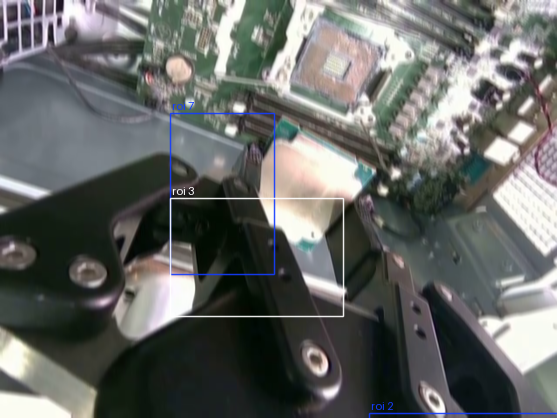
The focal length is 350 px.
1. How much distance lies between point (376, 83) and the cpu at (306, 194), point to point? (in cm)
17 cm
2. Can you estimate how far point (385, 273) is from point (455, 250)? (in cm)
19 cm
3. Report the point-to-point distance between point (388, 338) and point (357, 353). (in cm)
1 cm
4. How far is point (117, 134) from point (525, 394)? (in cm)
26 cm
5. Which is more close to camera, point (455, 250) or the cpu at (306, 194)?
the cpu at (306, 194)
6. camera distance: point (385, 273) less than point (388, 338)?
no
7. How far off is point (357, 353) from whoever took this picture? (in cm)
8 cm
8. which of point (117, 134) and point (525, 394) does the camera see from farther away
point (117, 134)
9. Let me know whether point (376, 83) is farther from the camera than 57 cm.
no
